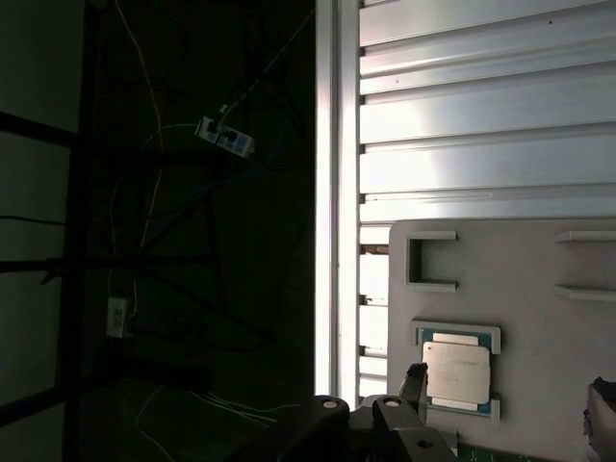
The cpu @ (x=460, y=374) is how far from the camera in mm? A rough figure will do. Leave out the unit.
243
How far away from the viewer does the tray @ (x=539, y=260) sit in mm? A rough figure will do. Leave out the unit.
235
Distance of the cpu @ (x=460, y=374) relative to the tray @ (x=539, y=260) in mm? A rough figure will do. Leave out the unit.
87
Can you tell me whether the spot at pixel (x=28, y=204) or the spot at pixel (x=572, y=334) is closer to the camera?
spot at pixel (x=572, y=334)
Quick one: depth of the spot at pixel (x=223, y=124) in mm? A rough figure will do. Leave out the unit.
1264
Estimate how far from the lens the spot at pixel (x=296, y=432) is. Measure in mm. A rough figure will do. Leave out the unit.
97
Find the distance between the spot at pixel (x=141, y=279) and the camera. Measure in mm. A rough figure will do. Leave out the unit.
1397
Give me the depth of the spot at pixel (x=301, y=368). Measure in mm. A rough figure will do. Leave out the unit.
1126
